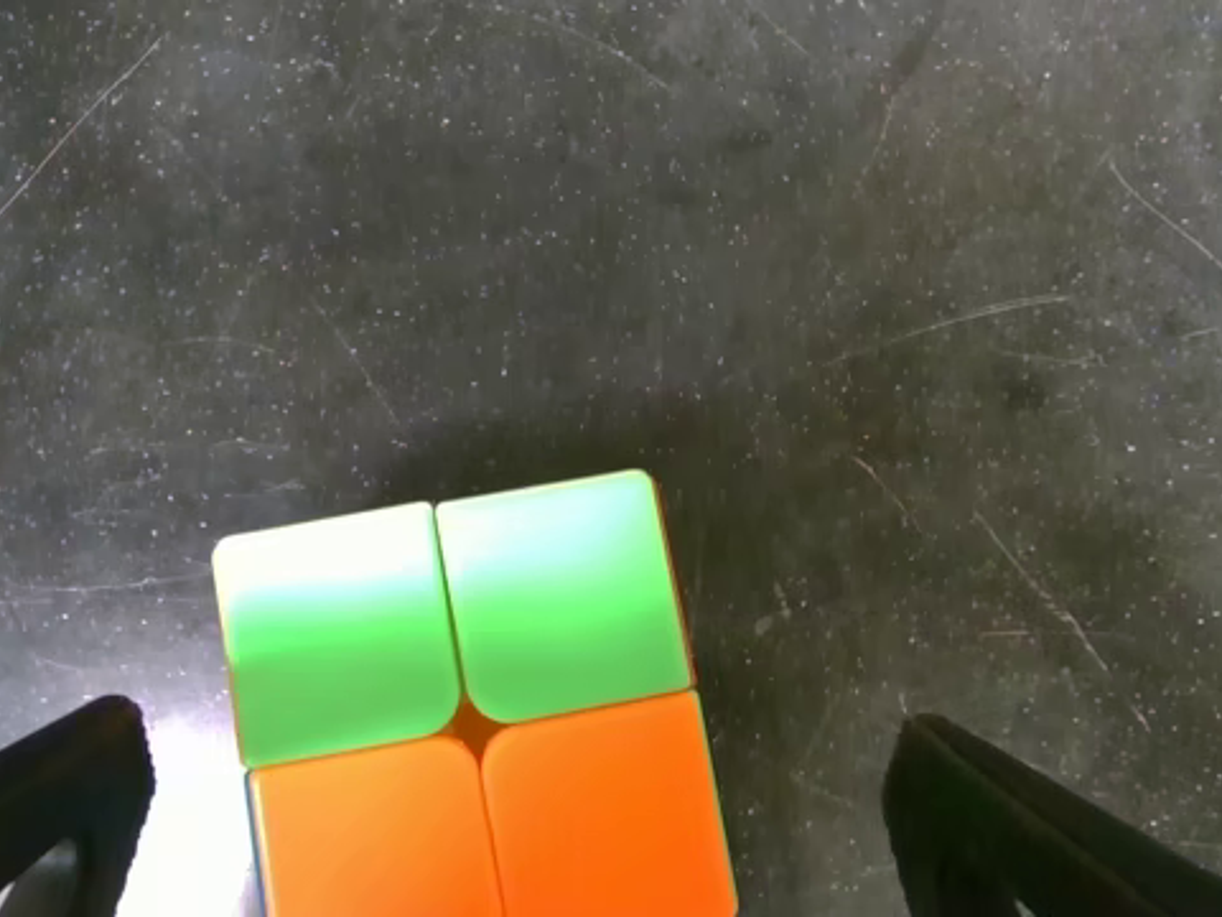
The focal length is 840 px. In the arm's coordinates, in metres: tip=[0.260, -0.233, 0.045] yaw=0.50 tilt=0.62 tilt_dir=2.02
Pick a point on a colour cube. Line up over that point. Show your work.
Colour cube: pixel (456, 694)
Where the gripper would land: (522, 722)
Offset right in the picture: about -0.008 m
Offset up in the picture: about 0.004 m
Picture right, in the arm's axes = (cos(yaw), sin(yaw)) = (cos(0.50), sin(0.50)) = (0.878, 0.479)
Picture up, in the arm's axes = (-sin(yaw), cos(yaw)) = (-0.479, 0.878)
Move = offset right * picture right + offset up * picture up = -0.008 * (0.878, 0.479) + 0.004 * (-0.479, 0.878) = (-0.009, 0.000) m
Goal = tip + move = (0.260, -0.233) + (-0.009, 0.000) = (0.251, -0.233) m
Distance to move = sqrt((-0.009)^2 + 0.000^2) = 0.009 m
Lined up to begin with (within 0.02 m)? 0.009 < 0.02, so yes
